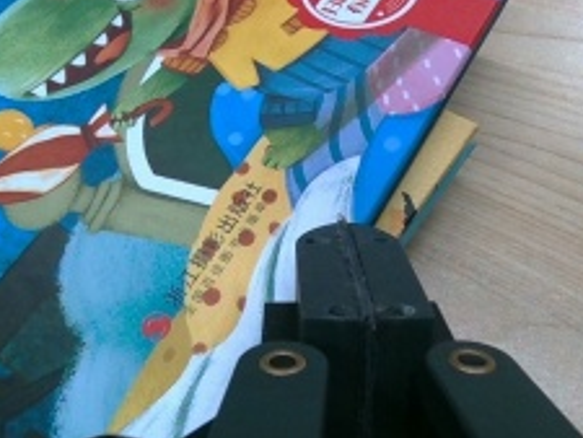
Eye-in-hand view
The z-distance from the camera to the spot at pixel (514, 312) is 131 mm.
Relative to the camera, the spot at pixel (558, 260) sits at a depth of 135 mm.
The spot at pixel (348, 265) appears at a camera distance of 87 mm.
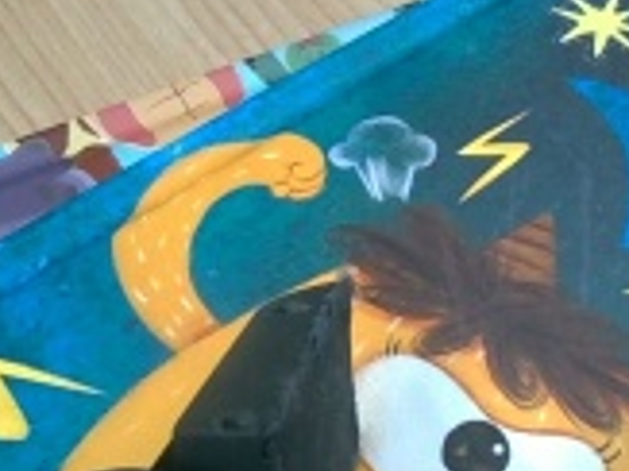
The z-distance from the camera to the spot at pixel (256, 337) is 82 mm.
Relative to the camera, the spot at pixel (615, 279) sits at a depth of 114 mm.
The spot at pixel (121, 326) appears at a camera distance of 125 mm.
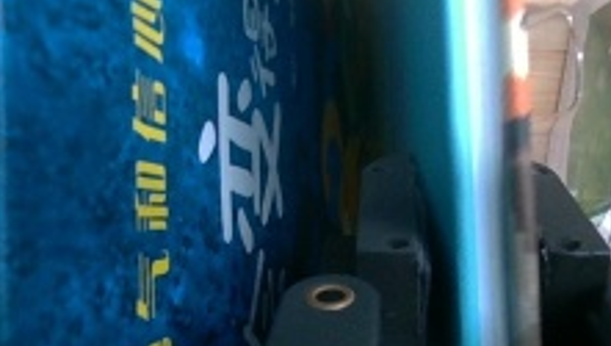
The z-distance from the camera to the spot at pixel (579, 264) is 73 mm.
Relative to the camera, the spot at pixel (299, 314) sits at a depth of 72 mm.
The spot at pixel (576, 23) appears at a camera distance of 369 mm.
